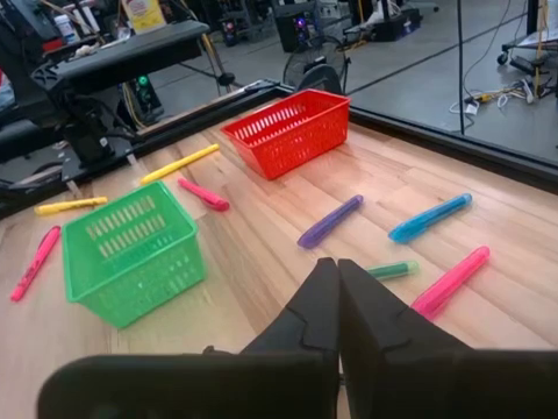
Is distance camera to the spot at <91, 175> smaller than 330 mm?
no
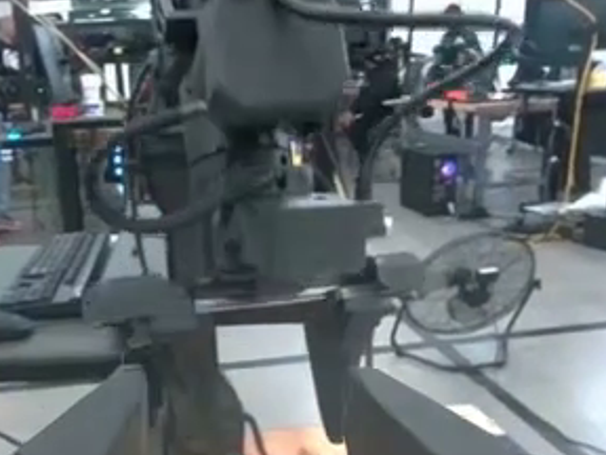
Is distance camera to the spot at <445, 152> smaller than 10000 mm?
yes
